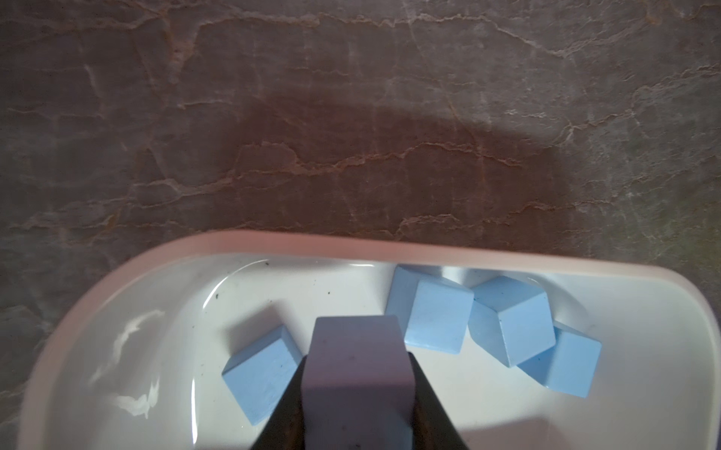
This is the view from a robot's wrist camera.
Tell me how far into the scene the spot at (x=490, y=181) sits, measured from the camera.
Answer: It's about 15.5 cm away.
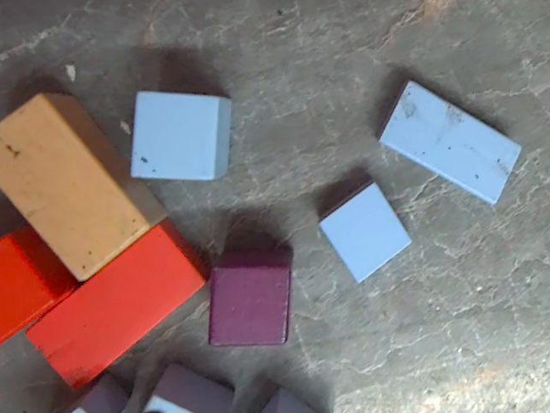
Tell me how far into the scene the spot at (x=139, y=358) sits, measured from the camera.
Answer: It's about 27.9 cm away.
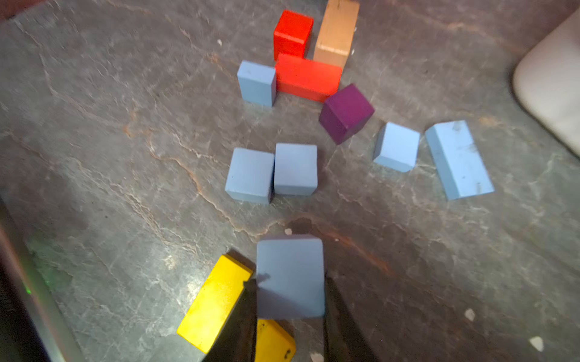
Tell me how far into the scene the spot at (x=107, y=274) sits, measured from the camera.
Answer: It's about 14.6 cm away.
